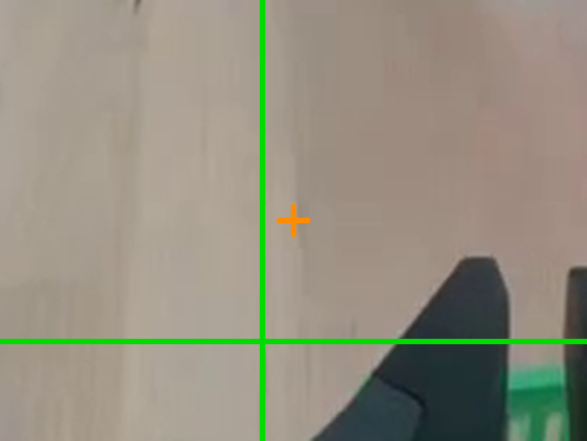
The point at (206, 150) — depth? 30.5 centimetres.
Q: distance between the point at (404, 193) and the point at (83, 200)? 9.4 centimetres.
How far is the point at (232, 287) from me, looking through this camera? 27.2 centimetres.
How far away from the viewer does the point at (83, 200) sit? 29.7 centimetres.
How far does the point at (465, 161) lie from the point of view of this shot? 29.1 centimetres.
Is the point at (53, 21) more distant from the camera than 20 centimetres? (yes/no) Yes.
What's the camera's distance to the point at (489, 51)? 32.1 centimetres.
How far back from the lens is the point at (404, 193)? 28.6 centimetres.
